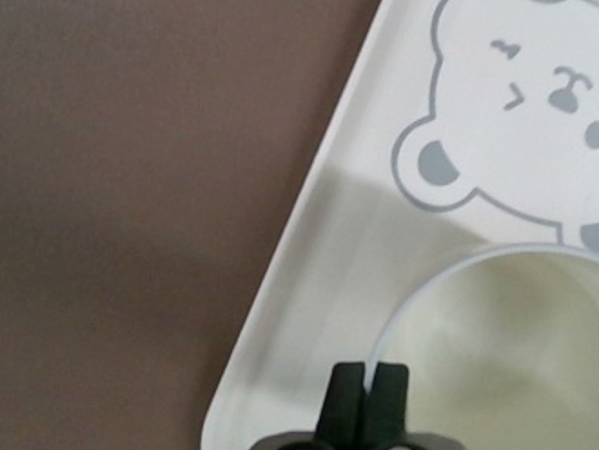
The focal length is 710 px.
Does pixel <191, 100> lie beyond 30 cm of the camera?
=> No
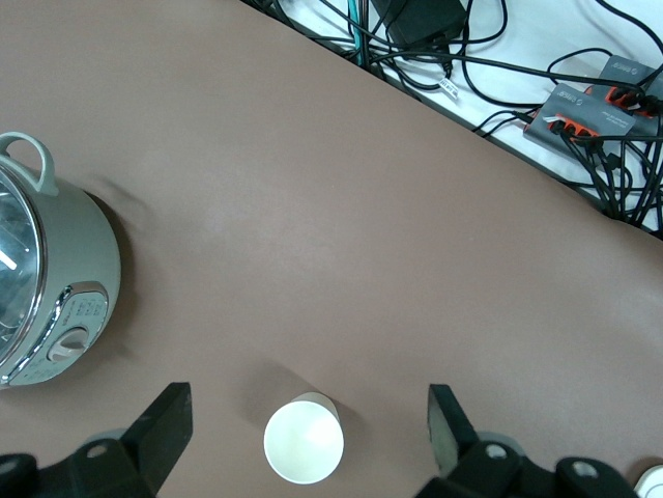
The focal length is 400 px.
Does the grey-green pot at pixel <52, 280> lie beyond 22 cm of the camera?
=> Yes
